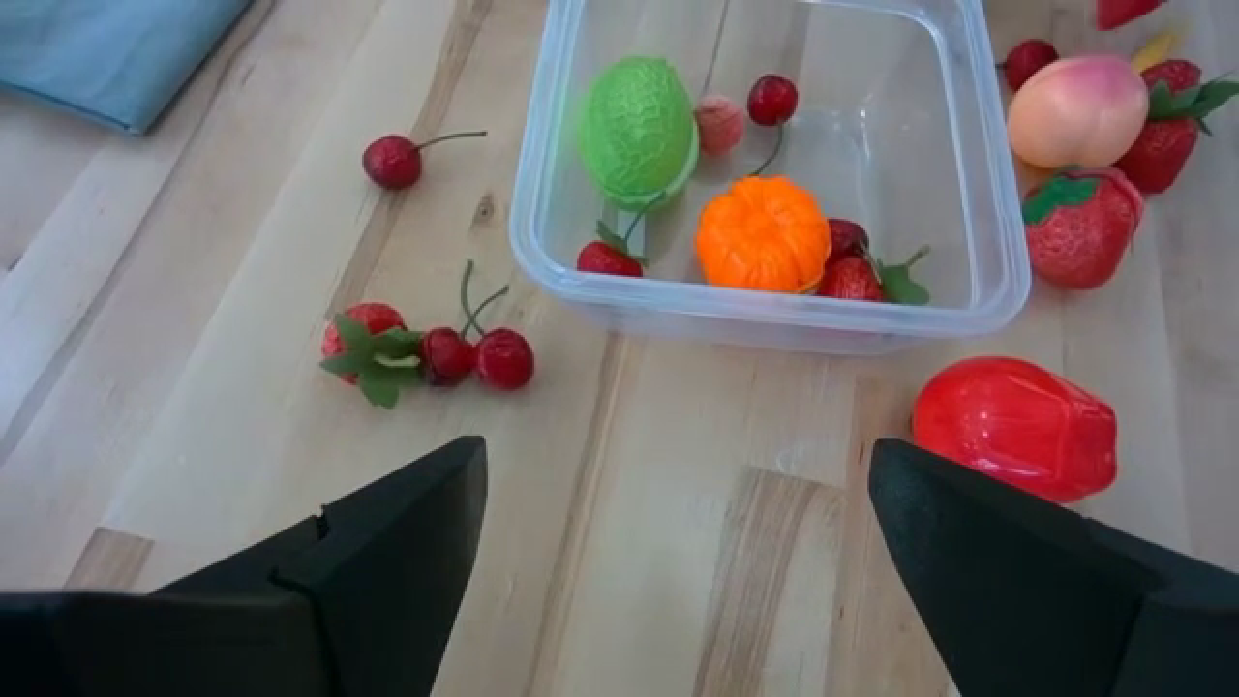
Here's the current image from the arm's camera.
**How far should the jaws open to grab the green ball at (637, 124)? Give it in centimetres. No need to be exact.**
5 centimetres.

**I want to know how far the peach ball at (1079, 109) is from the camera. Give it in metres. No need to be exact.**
0.27 metres.

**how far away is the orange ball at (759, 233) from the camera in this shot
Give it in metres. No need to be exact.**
0.23 metres.

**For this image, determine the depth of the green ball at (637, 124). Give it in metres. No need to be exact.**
0.24 metres.

